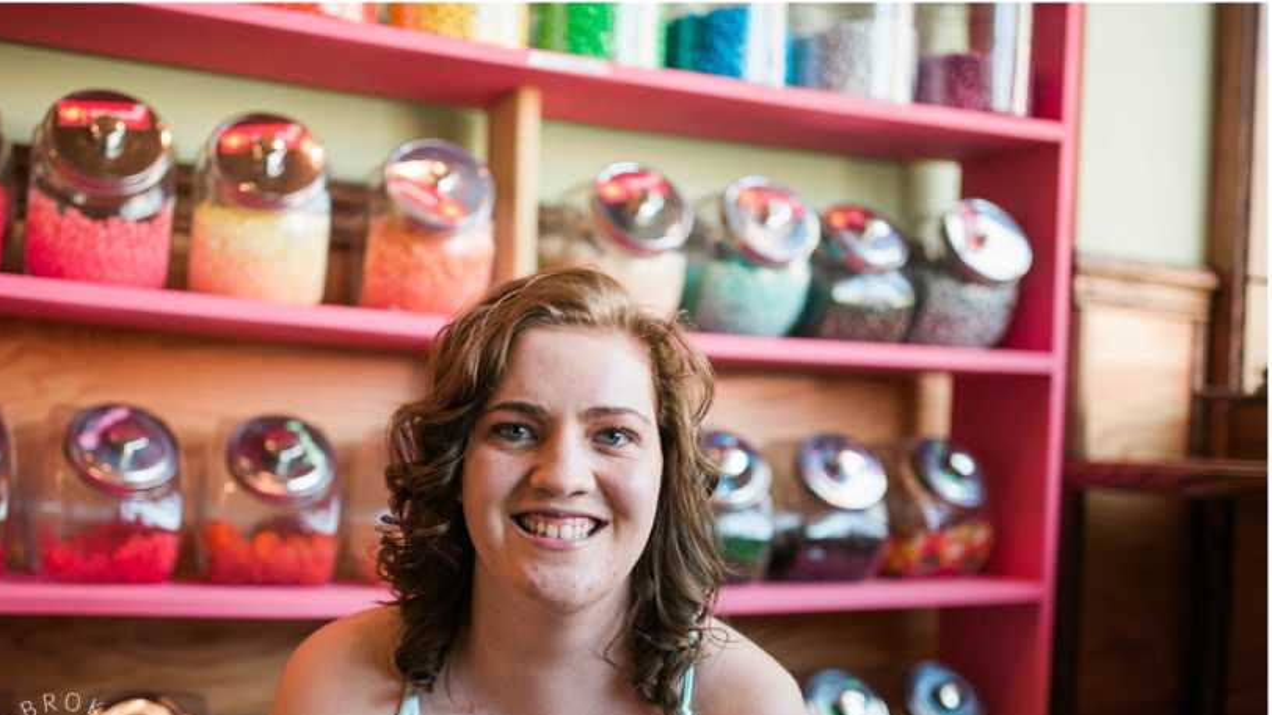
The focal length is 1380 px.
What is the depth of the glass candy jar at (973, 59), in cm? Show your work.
Edges: (916, 59), (1031, 59)
Actual size ~ 18.6 cm
Apparent size = 1031 - 916 = 115 px
Depth = focal length * actual size / apparent size = 1380 * 18.6 / 115 = 223.2 cm
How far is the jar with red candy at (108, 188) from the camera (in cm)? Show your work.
Edges: (99, 89), (99, 284)
Actual size ~ 25.0 cm
Apparent size = 284 - 89 = 195 px
Depth = focal length * actual size / apparent size = 1380 * 25.0 / 195 = 176.9 cm
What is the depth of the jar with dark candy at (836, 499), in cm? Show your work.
Edges: (829, 434), (829, 581)
Actual size ~ 23.1 cm
Apparent size = 581 - 434 = 147 px
Depth = focal length * actual size / apparent size = 1380 * 23.1 / 147 = 216.9 cm
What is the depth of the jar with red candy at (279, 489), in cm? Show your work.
Edges: (271, 414), (271, 585)
Actual size ~ 23.3 cm
Apparent size = 585 - 414 = 171 px
Depth = focal length * actual size / apparent size = 1380 * 23.3 / 171 = 188.0 cm
